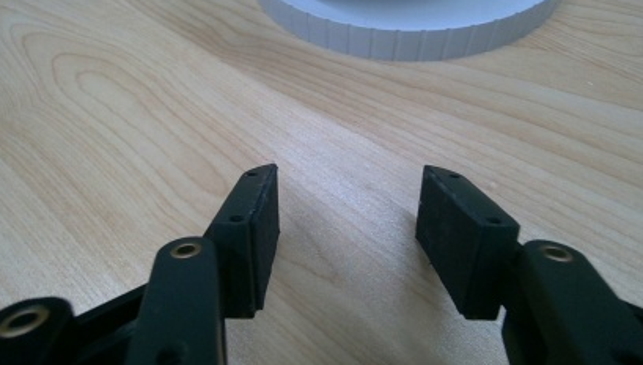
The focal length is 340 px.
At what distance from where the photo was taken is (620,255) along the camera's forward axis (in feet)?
0.33

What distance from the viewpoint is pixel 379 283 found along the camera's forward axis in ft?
0.33

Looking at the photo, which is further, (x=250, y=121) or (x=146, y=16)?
(x=146, y=16)

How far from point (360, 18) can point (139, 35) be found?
112 millimetres

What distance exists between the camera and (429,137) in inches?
5.00

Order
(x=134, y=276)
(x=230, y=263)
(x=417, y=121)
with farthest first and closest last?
1. (x=417, y=121)
2. (x=134, y=276)
3. (x=230, y=263)

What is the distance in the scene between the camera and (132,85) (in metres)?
0.15

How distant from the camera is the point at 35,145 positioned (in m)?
0.14

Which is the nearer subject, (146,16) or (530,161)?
(530,161)

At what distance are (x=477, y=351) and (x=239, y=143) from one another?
10.3 cm

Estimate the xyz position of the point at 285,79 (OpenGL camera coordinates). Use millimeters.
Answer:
(-16, 45, -148)

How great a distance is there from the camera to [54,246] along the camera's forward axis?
0.377 feet

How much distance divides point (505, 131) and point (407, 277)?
0.225ft

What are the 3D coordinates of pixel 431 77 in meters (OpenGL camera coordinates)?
(0.046, 0.044, -0.143)

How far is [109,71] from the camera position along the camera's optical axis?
0.517ft

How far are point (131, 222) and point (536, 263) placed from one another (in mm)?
118

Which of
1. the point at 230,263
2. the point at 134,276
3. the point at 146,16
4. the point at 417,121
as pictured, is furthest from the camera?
the point at 146,16

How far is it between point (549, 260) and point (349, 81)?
10.5cm

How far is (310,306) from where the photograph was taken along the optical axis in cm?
10.0

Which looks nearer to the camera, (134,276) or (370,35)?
(134,276)

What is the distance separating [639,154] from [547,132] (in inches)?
1.15

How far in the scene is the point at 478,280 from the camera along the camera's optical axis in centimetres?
7.0

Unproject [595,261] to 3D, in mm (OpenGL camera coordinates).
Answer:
(81, -24, -101)
